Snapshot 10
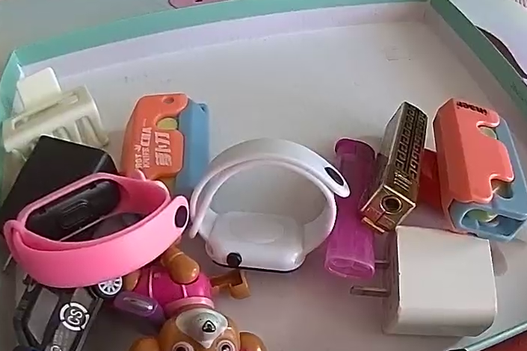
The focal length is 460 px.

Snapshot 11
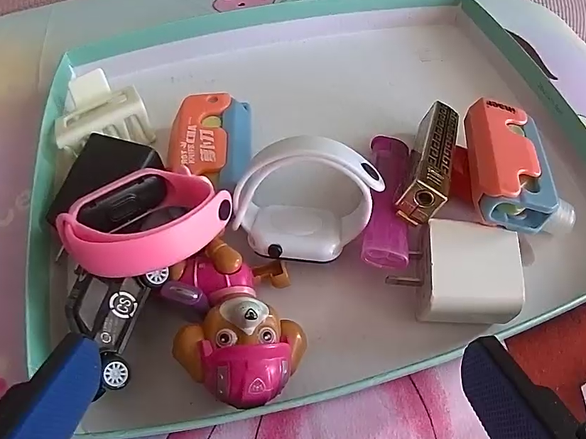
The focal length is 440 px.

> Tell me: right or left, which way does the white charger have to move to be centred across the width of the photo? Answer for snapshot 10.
Left.
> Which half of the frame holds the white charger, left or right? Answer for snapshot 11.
Right.
